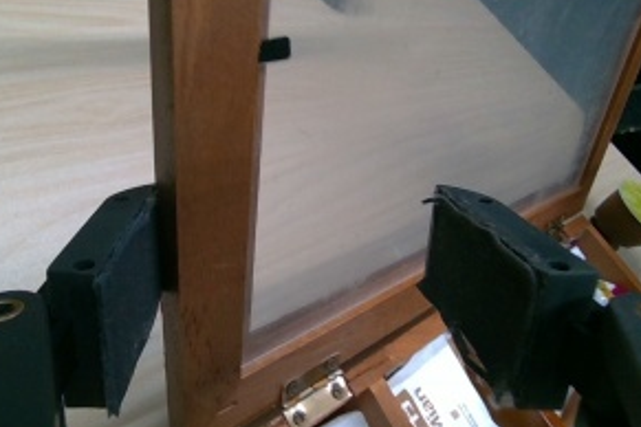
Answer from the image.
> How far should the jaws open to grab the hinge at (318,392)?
0.5 inches
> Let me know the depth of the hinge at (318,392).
5.7 inches
